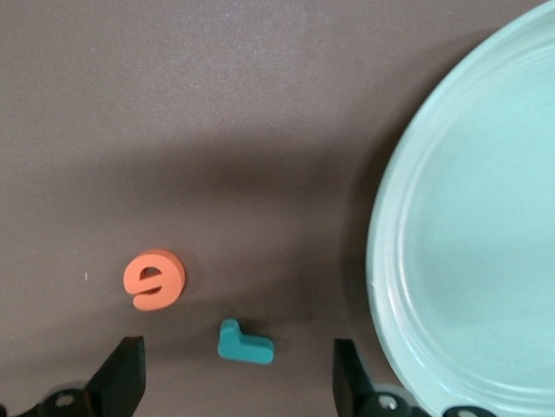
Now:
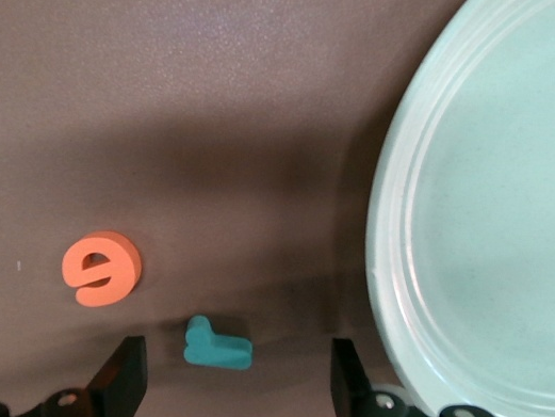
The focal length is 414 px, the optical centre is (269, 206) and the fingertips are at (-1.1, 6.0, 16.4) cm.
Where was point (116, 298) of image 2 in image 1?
[165, 304]
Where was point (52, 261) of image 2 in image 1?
[113, 273]
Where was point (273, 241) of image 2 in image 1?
[293, 254]
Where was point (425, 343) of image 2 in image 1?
[416, 344]
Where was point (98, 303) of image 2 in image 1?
[150, 308]
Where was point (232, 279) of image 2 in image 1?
[259, 288]
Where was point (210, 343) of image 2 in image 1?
[239, 341]
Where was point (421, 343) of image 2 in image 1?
[412, 344]
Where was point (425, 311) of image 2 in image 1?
[415, 317]
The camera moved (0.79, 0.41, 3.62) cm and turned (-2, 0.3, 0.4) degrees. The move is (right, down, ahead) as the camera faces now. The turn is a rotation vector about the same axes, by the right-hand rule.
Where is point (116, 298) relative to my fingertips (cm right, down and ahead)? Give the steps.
Same point in image 1: (165, 304)
Lens distortion: small
Corrected for the turn = (165, 304) rotated by (2, -0.3, -0.4) degrees = (164, 290)
Parallax in x = 164 − 116 = 48 px
Pixels from centre = 164 − 269 = -105 px
Depth = (focal length × move right − pixels from centre × move ahead) / parallax = (414 × 0.79 − (-105) × 3.62) / 48 = (327.06 − (-380.1)) / 48 = 707.16 / 48 = 14.7 cm
Right of the camera = (x − centre x) × depth / focal length = (116 − 269) × 14.7 / 414 = -5.4 cm
Down from the camera = (y − centre y) × depth / focal length = (298 − 206) × 14.7 / 414 = 3.3 cm
Offset = (right, down, depth) − fingertips = (-5.4, 3.3, 14.7) − (-1.1, 6.0, 16.4) = (-4.3, -2.7, -1.7) cm
Would the fingertips close on that exact spot? no
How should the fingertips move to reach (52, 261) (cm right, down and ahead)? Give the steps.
Same point in image 1: (113, 273)
Lens distortion: small
Corrected for the turn = (113, 273) rotated by (2, -0.3, -0.4) degrees = (112, 259)
Parallax in x = 112 − 52 = 60 px
Pixels from centre = 112 − 269 = -157 px
Depth = (focal length × move right − pixels from centre × move ahead) / parallax = (414 × 0.79 − (-157) × 3.62) / 60 = (327.06 − (-568.34)) / 60 = 895.4 / 60 = 14.9 cm
Right of the camera = (x − centre x) × depth / focal length = (52 − 269) × 14.9 / 414 = -7.8 cm
Down from the camera = (y − centre y) × depth / focal length = (261 − 206) × 14.9 / 414 = 2.0 cm
Offset = (right, down, depth) − fingertips = (-7.8, 2.0, 14.9) − (-1.1, 6.0, 16.4) = (-6.7, -4.0, -1.5) cm
Would the fingertips close on that exact spot? no
